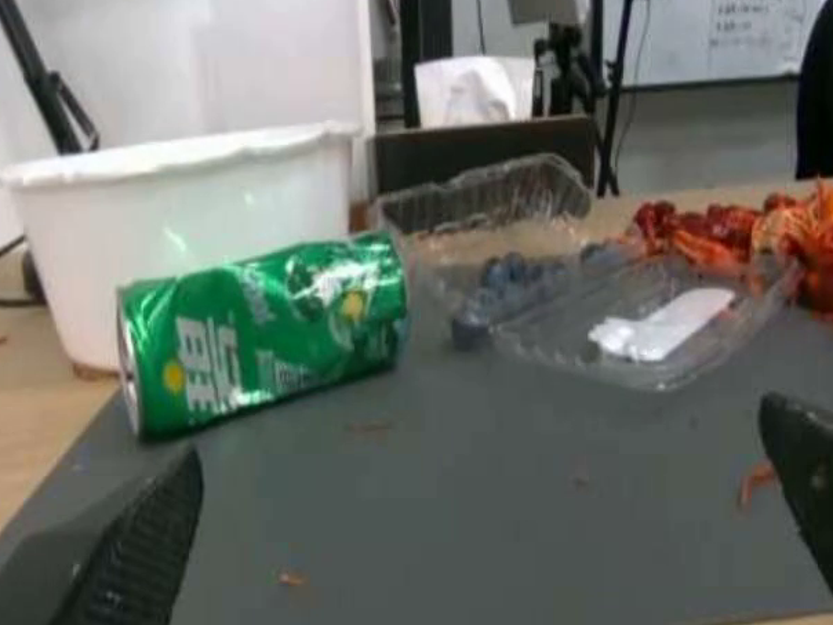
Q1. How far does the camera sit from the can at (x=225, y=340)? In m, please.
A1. roughly 0.326 m

